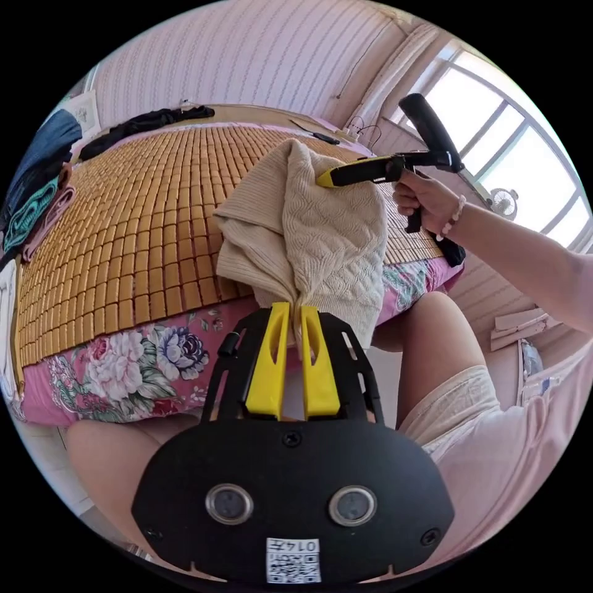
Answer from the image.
<question>Tell me how far it is between the spot at (172,378) and the spot at (437,320). I need it in cm. Number only.</question>
<answer>50.1</answer>
<question>Quick one: depth of the spot at (437,320)? I need it in cm. Number only.</question>
<answer>32.3</answer>
<question>Using depth, how far is the spot at (218,236) from the spot at (391,328)? I need it in cm. Number only.</question>
<answer>47.7</answer>
<question>What's the extra depth of the spot at (417,259) beyond the spot at (218,236)? I need it in cm. Number only.</question>
<answer>20.5</answer>
<question>Tell me the distance from the viewpoint to the spot at (172,378). I need it in cm. Number only.</question>
<answer>17.0</answer>
<question>I'm trying to tell which is farther from the camera, the spot at (214,192) or the spot at (403,234).</question>
<answer>spot at (403,234)</answer>
